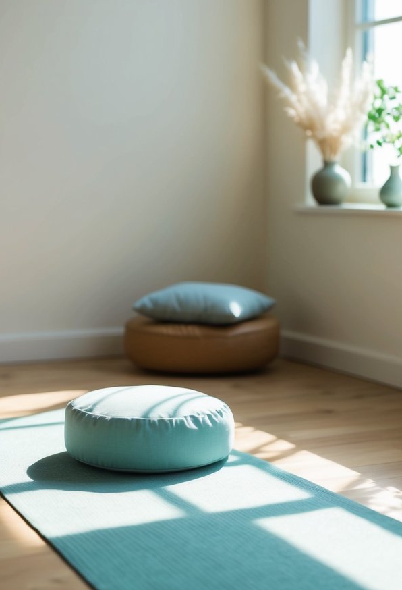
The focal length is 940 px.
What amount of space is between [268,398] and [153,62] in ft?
6.27

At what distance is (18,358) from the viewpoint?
4.57 metres

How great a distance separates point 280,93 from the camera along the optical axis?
15.3 ft

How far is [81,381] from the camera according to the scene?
4.14 m

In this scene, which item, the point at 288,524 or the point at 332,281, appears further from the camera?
the point at 332,281

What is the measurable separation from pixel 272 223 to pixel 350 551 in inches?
119

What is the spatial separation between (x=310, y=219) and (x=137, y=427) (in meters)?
2.25

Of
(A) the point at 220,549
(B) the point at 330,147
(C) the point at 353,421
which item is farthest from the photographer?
(B) the point at 330,147

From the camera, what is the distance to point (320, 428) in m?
3.36

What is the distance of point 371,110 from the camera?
419 centimetres

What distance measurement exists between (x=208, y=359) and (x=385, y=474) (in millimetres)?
1510

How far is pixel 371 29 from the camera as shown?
450cm

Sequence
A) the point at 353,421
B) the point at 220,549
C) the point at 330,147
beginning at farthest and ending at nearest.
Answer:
the point at 330,147 > the point at 353,421 > the point at 220,549

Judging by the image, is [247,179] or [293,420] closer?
[293,420]

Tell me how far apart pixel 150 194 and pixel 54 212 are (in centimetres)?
52

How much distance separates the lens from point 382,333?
4183 millimetres

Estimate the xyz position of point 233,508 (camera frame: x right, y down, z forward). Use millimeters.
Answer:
(84, 558, 2478)

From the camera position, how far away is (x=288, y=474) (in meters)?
2.77

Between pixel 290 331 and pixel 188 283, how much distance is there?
0.74m

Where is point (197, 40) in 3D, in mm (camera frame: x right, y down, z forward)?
(-15, -1324, 4829)

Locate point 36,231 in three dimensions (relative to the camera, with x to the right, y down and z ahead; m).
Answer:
(-0.81, -0.31, 4.57)

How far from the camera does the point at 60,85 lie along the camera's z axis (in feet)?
14.9

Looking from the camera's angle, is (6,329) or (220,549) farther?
(6,329)
